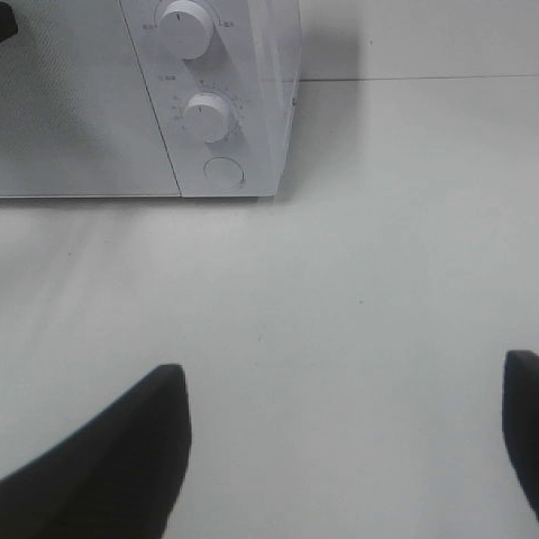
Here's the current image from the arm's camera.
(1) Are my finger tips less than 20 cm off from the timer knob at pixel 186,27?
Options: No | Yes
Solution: No
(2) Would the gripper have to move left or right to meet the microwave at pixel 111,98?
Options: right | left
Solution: left
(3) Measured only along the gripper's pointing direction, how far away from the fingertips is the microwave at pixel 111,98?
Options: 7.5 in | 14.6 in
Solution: 14.6 in
